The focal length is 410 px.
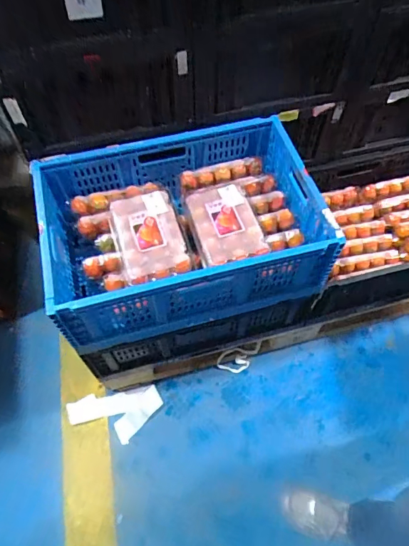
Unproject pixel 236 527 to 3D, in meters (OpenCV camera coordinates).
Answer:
(0.082, 0.654, 1.059)

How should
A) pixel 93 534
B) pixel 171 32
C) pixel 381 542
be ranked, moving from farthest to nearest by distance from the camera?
pixel 93 534 → pixel 381 542 → pixel 171 32

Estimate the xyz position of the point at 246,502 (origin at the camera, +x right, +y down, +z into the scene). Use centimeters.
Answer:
(11.2, 60.4, 108.4)

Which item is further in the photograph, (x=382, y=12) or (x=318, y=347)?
(x=318, y=347)

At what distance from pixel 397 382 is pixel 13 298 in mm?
1310

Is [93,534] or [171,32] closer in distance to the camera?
[171,32]

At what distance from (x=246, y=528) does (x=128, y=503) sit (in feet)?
1.02

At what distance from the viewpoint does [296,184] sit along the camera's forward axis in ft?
3.05

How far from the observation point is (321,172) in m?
1.16

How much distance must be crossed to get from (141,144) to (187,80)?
171mm

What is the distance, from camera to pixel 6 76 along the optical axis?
74.5 centimetres

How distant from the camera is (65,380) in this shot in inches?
45.99

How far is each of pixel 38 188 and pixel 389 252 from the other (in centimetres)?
89.8

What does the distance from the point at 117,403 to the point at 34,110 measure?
0.79 m

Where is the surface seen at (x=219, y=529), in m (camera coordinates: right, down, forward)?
(0.037, 0.658, 1.054)

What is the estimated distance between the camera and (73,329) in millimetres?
811

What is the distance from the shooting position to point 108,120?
0.86 m

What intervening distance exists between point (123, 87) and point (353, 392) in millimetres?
1011

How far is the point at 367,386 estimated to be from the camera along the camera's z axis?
1.21 meters

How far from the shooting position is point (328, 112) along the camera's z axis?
1.01 meters

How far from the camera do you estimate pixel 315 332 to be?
49.50 inches

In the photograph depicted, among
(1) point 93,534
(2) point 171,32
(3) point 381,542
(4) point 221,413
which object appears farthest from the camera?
(4) point 221,413

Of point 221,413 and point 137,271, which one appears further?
point 221,413
